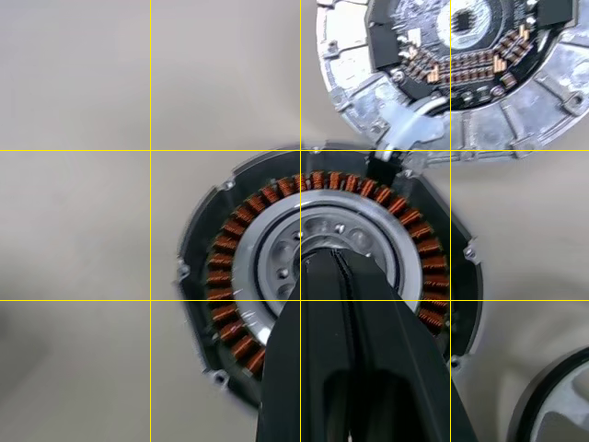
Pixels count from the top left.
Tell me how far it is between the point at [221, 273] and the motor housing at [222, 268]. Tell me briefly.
Somewhere around 0.003 metres.

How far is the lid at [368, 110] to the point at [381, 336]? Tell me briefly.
roughly 0.085 metres

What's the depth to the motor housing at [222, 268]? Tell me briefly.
It's about 0.116 metres away.

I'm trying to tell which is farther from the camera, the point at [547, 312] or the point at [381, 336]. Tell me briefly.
The farther one is the point at [547, 312].

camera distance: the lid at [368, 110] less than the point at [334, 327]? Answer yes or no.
No.

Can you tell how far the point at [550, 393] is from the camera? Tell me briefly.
About 0.114 metres.

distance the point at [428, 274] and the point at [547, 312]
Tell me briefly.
Looks like 0.058 metres.

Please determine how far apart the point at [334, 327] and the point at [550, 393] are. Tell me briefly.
0.098 metres or so.

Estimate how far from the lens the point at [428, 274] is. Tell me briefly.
Around 0.116 metres.

